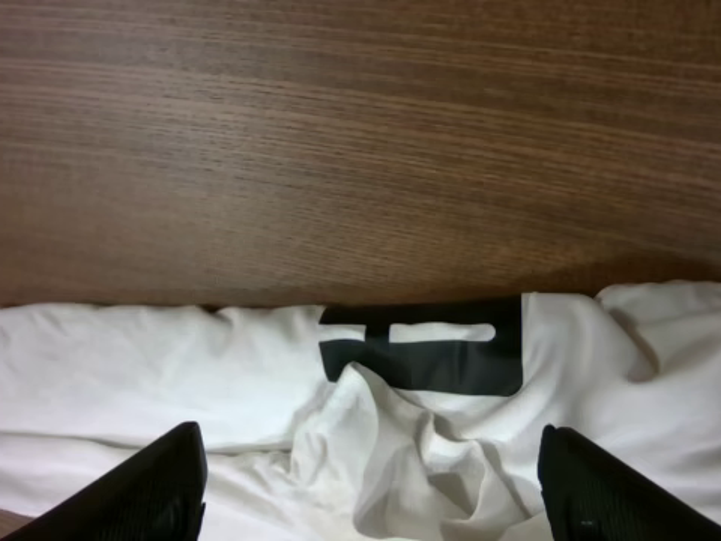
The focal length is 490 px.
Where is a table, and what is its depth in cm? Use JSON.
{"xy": [388, 136], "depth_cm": 20.7}
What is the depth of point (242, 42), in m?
0.214
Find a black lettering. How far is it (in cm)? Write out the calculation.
Pixel: (424, 346)
Endpoints: (419, 306), (421, 390)
Apparent span = √((421 − 419)² + (390 − 306)²) = 84 px
Real span ≈ 3.6 cm
Distance from the camera = focal length × real span ÷ apparent span = 490 × 3.6 ÷ 84 = 21.0 cm
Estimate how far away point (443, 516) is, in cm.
21.9
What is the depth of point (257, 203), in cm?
22.8
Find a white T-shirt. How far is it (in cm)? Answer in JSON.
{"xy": [102, 361], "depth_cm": 26.2}
